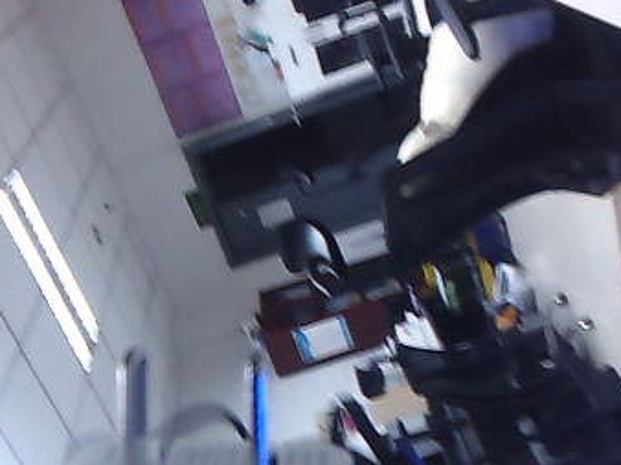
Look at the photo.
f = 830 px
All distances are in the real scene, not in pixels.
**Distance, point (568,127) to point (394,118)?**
3.96 m.

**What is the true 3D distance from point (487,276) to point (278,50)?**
2.25 m.

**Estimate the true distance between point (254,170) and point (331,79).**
0.94 m.

